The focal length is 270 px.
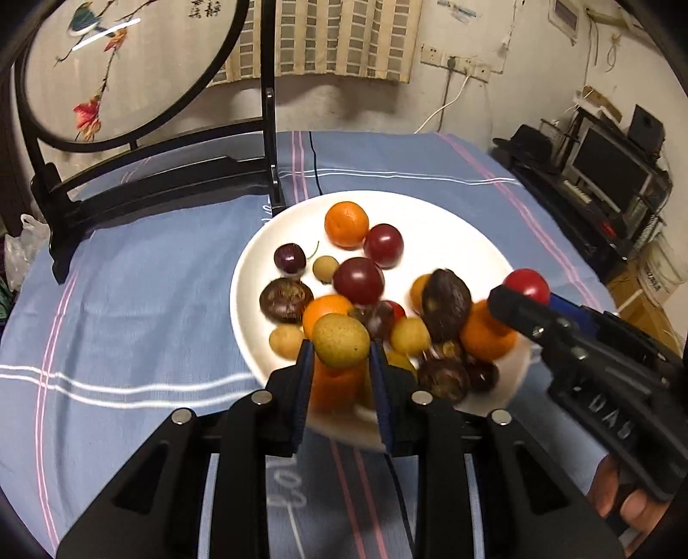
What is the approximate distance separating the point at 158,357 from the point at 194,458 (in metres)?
0.162

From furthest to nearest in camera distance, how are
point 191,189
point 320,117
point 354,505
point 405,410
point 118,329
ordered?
point 320,117, point 191,189, point 118,329, point 354,505, point 405,410

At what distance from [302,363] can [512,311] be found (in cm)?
10.2

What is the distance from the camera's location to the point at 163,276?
229 millimetres

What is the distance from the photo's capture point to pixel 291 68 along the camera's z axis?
2.028 feet

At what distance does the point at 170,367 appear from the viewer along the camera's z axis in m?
0.170

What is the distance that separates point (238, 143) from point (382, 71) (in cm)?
57.9

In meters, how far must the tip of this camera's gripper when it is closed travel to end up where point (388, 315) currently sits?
0.045

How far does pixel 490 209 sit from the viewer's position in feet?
1.128

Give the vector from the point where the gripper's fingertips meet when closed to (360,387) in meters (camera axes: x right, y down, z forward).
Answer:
(0.012, 0.025, 0.012)

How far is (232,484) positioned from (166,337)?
0.189m

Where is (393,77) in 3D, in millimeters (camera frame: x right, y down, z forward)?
(173, -665, 653)

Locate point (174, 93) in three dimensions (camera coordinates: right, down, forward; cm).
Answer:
(-49.6, -56.6, 52.0)

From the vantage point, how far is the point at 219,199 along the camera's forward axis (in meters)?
0.318

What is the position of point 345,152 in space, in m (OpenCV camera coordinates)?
(0.008, -0.226, 0.418)

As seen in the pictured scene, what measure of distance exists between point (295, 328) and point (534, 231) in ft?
1.215

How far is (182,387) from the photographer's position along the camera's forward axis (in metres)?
0.162

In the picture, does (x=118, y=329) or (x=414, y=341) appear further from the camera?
(x=118, y=329)

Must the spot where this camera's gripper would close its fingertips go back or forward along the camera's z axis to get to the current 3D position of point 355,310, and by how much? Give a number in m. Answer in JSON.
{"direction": "forward", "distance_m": 0.036}

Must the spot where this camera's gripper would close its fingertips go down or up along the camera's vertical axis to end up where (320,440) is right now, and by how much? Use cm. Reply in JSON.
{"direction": "down", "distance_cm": 7.0}

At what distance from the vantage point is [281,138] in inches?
17.07

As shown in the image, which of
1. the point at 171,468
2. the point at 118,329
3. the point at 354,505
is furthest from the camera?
the point at 118,329

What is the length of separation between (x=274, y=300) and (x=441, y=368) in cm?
12.5

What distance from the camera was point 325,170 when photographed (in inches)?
14.69

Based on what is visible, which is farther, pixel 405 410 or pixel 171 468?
pixel 405 410

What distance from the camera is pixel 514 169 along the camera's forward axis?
906mm
